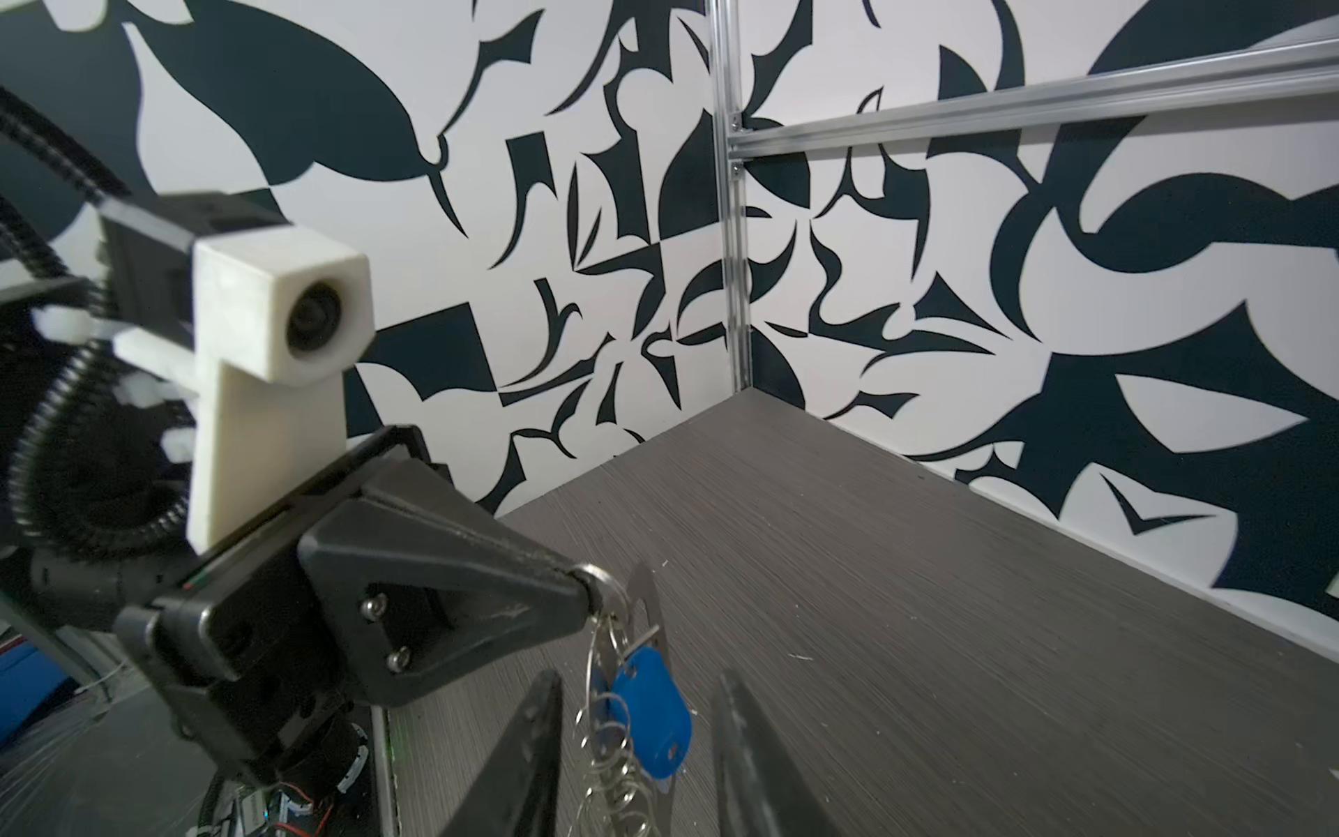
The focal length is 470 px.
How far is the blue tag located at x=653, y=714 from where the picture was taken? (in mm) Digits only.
138

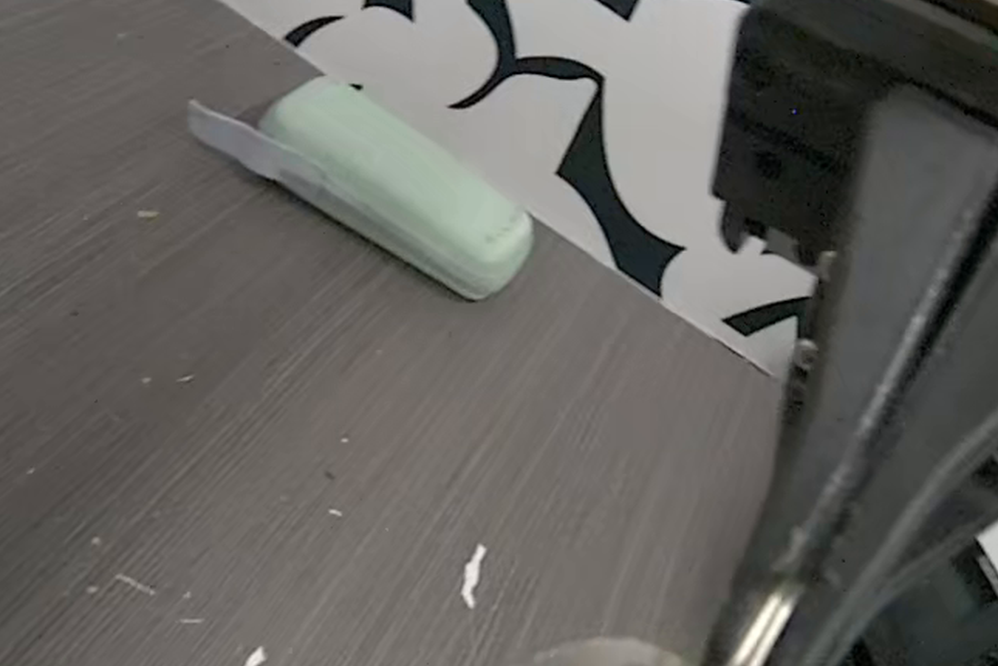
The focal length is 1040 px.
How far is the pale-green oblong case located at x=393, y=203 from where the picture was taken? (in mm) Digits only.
624

